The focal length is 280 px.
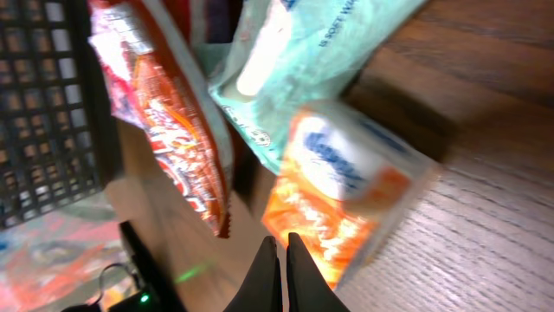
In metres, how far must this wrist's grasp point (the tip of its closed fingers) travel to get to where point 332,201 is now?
0.03

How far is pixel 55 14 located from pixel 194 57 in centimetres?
33.9

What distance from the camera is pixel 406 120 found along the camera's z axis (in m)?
0.11

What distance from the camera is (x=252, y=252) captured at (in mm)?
224

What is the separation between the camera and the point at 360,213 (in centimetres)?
9.9

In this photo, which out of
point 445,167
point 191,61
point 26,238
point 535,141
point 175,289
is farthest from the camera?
point 26,238

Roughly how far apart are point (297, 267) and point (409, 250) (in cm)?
7.6

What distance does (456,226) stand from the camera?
105mm

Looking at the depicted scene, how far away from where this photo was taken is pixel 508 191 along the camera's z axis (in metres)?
0.09

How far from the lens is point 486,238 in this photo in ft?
0.32

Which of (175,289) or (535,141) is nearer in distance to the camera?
(535,141)

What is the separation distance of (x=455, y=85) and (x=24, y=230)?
1.05m

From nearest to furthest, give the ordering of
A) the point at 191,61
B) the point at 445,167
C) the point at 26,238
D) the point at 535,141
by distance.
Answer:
the point at 535,141
the point at 445,167
the point at 191,61
the point at 26,238

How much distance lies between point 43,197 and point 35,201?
1.1 centimetres

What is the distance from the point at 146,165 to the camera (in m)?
0.39

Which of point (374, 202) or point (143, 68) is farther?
point (143, 68)

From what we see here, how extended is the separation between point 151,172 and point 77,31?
0.21 metres

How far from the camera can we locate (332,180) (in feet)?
0.33

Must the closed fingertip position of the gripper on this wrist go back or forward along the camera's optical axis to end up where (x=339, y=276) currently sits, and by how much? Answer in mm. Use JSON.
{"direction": "forward", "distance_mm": 18}

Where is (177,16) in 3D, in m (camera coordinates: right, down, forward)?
(-0.049, -0.070, 0.141)

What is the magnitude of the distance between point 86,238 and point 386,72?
3.556ft

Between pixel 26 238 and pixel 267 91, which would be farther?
pixel 26 238

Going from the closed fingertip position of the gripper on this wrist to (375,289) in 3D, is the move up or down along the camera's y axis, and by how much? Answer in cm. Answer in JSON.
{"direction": "down", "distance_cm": 3.3}

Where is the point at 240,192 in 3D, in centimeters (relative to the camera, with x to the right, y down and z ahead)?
(-2.6, 2.9, 21.7)

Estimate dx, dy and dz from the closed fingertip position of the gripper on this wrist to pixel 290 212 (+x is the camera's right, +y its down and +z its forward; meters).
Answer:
(0.007, -0.010, 0.026)

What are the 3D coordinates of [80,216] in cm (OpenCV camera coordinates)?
(-60.9, 19.2, 87.3)

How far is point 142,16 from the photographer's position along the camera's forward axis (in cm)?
13.4
